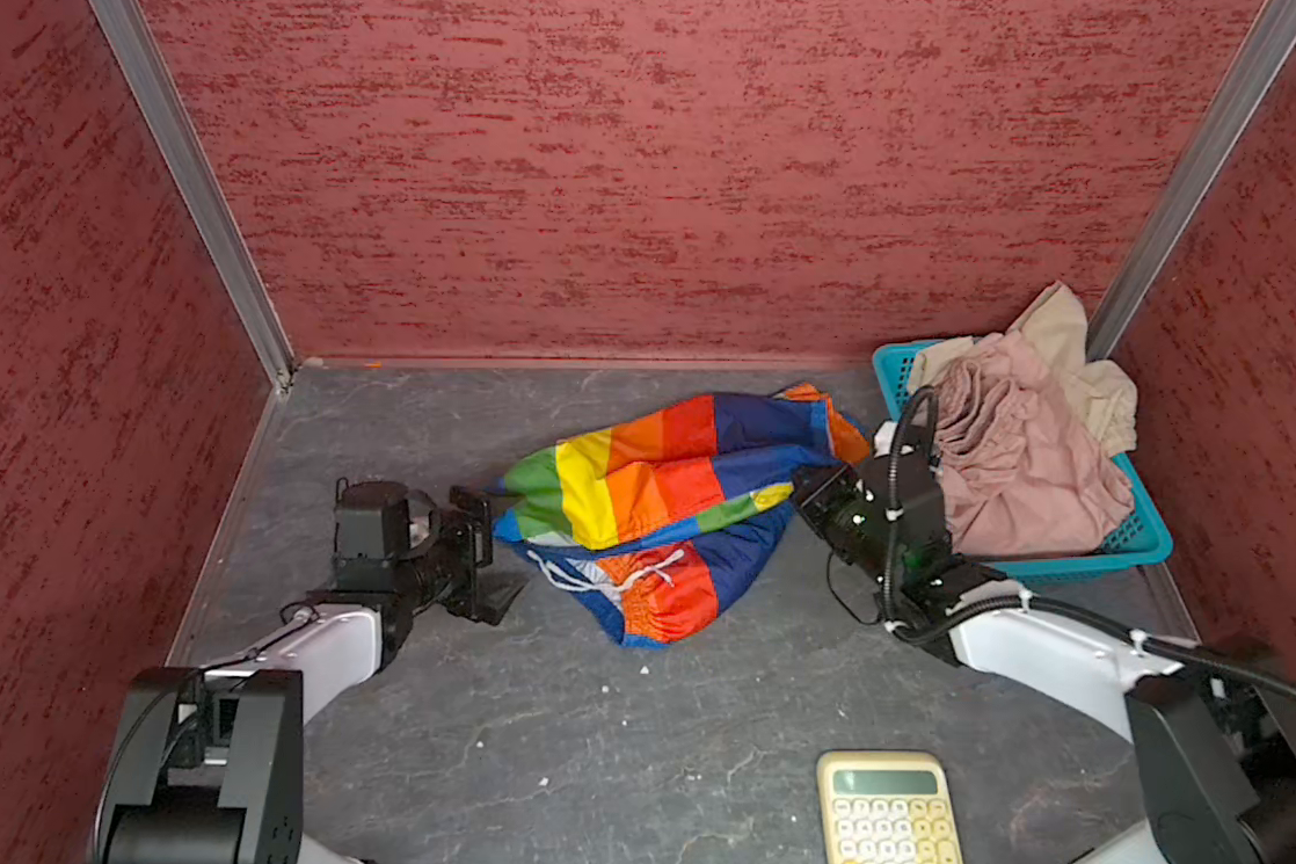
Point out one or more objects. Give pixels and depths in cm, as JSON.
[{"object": "beige shorts", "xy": [1056, 326], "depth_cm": 113.2}]
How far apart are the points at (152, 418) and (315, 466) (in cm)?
21.5
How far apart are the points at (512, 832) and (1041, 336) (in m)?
0.902
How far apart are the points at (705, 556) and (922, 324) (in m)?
0.514
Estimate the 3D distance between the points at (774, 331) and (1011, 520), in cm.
42.6
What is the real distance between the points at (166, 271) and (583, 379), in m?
0.545
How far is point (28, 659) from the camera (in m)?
0.760
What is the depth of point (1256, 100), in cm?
94.7
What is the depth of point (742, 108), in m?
0.966
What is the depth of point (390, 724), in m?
0.896
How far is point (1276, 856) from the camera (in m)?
0.446
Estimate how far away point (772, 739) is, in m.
0.893
